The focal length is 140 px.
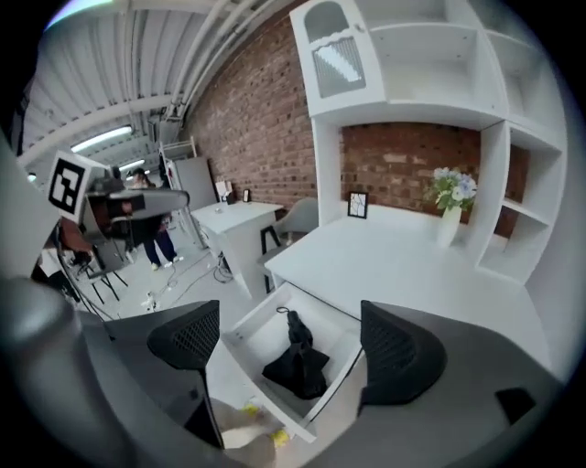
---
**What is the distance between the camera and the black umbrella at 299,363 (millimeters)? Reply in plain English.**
Approximately 263 millimetres.

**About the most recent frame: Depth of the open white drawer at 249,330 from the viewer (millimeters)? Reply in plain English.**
I'd estimate 404 millimetres.

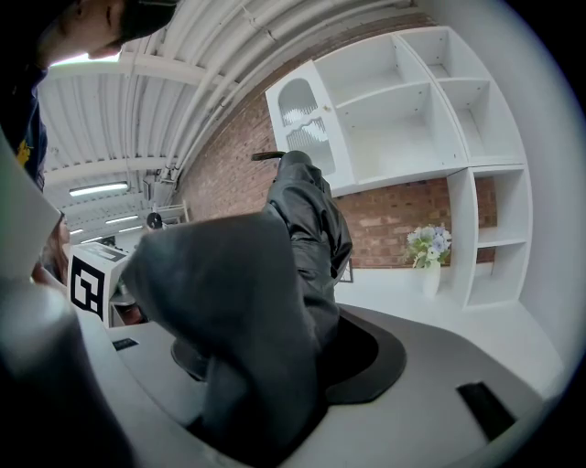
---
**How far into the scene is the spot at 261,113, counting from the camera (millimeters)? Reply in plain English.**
About 933 millimetres from the camera.

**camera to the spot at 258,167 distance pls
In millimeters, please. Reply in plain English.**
That's 1068 millimetres.

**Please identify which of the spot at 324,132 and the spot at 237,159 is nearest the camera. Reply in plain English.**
That's the spot at 324,132.

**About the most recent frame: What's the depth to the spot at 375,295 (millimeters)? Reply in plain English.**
About 566 millimetres from the camera.

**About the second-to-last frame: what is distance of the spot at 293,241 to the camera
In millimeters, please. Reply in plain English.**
Close to 1336 millimetres.

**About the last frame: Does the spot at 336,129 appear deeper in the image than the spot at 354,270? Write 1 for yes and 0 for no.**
0

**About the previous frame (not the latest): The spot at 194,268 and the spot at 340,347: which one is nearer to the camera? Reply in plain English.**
The closer one is the spot at 340,347.

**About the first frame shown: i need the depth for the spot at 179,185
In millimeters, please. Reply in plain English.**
Estimated at 1491 millimetres.

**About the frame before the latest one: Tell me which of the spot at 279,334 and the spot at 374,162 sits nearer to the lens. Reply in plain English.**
The spot at 279,334 is the nearer one.

